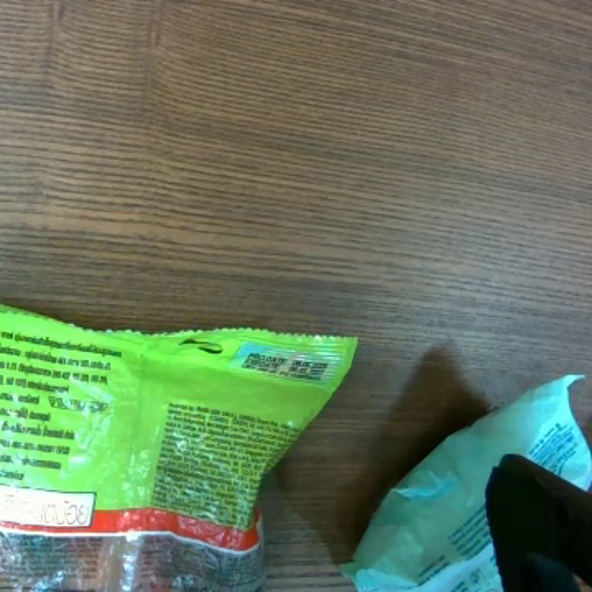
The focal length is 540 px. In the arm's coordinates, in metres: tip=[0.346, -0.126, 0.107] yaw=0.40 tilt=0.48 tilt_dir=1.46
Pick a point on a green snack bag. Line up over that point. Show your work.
Green snack bag: pixel (119, 430)
Spot straight below the gripper: (156, 384)
Error right in the image: about -0.013 m
Error up in the image: about -0.014 m
Image right, in the arm's axes = (cos(yaw), sin(yaw)) = (cos(0.40), sin(0.40)) = (0.921, 0.389)
Image up, in the arm's axes = (-sin(yaw), cos(yaw)) = (-0.389, 0.921)
Move = error right * image right + error up * image up = -0.013 * (0.921, 0.389) + (-0.014) * (-0.389, 0.921) = (-0.007, -0.018) m
New position = tip + move = (0.346, -0.126) + (-0.007, -0.018) = (0.339, -0.144) m
Length of the move = sqrt((-0.007)^2 + (-0.018)^2) = 0.019 m
Lined up to begin with (within 0.02 m)? 0.019 < 0.02, so yes
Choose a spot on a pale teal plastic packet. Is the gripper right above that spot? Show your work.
Pale teal plastic packet: pixel (426, 550)
Spot straight below the gripper: (156, 384)
Error right in the image: about 0.108 m
Error up in the image: about -0.071 m
Image right, in the arm's axes = (cos(yaw), sin(yaw)) = (cos(0.40), sin(0.40)) = (0.921, 0.389)
Image up, in the arm's axes = (-sin(yaw), cos(yaw)) = (-0.389, 0.921)
Move = error right * image right + error up * image up = 0.108 * (0.921, 0.389) + (-0.071) * (-0.389, 0.921) = (0.127, -0.023) m
New position = tip + move = (0.346, -0.126) + (0.127, -0.023) = (0.473, -0.149) m
Length of the move = sqrt(0.127^2 + (-0.023)^2) = 0.129 m
Lined up (within 0.02 m)? 0.129 >= 0.02, so no
